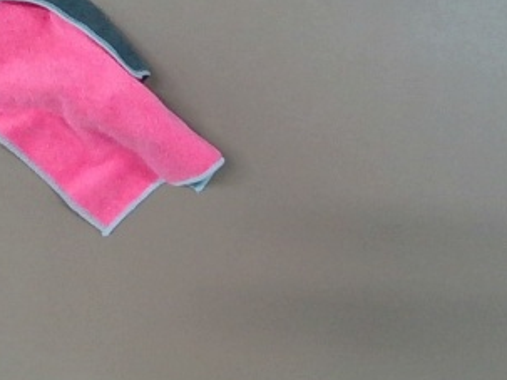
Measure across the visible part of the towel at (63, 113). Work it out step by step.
Actual size ≈ 14.2 cm
Edges: (17, 155), (134, 50)
Size in the image = √((134 − 17)² + (155 − 50)²) = 157 px
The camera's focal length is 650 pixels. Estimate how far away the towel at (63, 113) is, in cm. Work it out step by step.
Depth = focal length × actual size ÷ size in the image = 650 × 14.2 ÷ 157 = 58.8 cm
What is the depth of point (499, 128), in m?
0.592
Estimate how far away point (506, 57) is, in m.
0.577
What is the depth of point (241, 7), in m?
0.559
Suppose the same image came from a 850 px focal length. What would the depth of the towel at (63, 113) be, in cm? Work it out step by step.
Depth = focal length × actual size ÷ size in the image = 850 × 14.2 ÷ 157 = 76.9 cm
